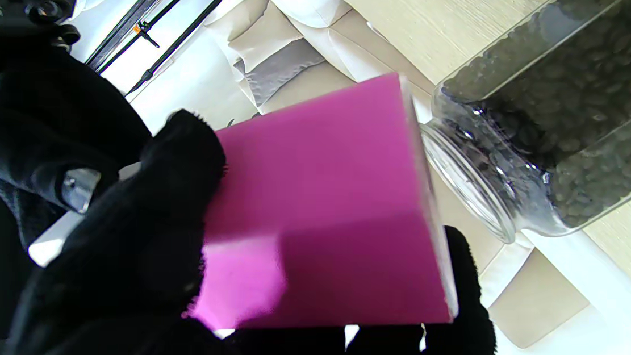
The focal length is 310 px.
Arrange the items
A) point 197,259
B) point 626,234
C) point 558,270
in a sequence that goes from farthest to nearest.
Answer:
1. point 558,270
2. point 626,234
3. point 197,259

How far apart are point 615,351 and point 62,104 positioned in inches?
24.51

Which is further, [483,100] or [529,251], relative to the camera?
[529,251]

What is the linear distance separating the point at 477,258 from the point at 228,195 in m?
0.492

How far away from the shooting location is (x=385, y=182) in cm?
7.2

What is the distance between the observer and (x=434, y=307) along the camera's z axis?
7.7cm

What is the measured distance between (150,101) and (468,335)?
3.580 feet

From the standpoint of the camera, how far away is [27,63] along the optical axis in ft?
0.500

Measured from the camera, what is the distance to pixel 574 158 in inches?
5.81

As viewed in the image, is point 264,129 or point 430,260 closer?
point 430,260

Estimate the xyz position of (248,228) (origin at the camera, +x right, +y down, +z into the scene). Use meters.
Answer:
(-0.017, 0.013, 0.078)

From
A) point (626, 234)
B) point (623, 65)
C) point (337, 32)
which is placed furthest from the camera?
point (337, 32)

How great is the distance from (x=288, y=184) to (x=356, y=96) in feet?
0.112

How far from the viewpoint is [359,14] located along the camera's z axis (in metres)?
0.762

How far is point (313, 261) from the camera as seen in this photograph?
76 millimetres

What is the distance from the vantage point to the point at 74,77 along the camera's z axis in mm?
167

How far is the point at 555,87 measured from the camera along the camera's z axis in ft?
0.500

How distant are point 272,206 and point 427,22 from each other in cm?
47.2

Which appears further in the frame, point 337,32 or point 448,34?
point 337,32

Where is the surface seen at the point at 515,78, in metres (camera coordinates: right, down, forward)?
(0.101, -0.050, 0.161)

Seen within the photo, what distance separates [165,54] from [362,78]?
70.9 cm

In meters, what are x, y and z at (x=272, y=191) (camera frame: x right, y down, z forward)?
(-0.012, 0.004, 0.083)

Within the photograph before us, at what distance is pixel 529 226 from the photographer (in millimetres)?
180
